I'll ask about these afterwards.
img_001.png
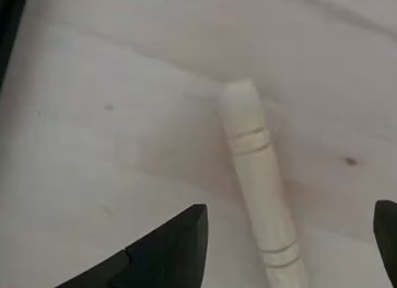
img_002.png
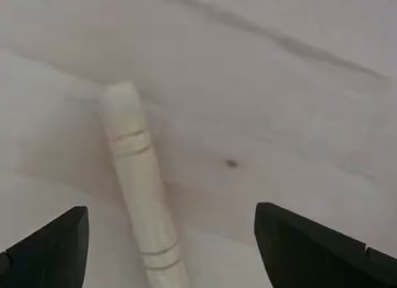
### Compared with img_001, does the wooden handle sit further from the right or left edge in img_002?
right

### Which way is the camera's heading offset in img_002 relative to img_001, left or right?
right

